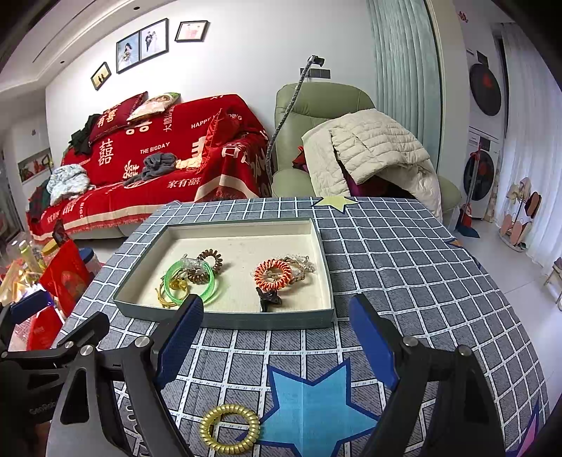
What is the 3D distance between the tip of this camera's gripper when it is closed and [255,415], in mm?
123

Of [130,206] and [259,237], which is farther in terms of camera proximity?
[130,206]

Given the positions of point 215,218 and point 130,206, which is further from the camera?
point 130,206

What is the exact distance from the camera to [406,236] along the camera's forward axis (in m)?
0.378

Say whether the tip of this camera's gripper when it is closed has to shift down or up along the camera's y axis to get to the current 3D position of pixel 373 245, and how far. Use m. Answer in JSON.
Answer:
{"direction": "up", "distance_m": 0.028}

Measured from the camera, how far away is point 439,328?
0.199m

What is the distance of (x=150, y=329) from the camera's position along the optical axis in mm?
232

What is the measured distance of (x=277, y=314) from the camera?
21.5cm

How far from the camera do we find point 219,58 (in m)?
1.335

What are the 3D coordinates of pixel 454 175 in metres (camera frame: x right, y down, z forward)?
(1.221, -0.439, 1.038)

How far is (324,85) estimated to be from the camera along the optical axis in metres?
1.153

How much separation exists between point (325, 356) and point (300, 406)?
0.204 ft

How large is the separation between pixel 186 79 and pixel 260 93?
0.719 meters

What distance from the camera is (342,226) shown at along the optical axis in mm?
421

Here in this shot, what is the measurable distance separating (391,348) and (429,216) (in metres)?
0.516

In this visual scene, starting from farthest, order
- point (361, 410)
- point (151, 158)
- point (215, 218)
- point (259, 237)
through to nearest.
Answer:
point (151, 158) > point (215, 218) > point (259, 237) > point (361, 410)

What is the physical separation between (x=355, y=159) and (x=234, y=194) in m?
0.596

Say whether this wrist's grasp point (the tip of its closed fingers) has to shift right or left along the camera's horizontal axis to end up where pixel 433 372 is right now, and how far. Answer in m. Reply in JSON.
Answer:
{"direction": "right", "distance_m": 0.060}

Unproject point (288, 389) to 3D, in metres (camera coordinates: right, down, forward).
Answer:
(0.013, 0.144, 0.173)

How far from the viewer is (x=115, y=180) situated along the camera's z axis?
59.66 inches

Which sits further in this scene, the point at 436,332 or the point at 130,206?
the point at 130,206

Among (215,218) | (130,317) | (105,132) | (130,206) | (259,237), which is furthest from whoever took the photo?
(105,132)

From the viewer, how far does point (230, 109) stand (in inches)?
55.28

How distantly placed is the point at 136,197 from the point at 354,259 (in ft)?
4.217

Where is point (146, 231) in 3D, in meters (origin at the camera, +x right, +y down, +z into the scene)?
(-0.305, -0.021, 0.451)

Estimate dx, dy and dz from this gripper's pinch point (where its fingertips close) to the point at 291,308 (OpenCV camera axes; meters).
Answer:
(0.019, 0.048, 0.129)

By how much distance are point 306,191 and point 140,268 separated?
600mm
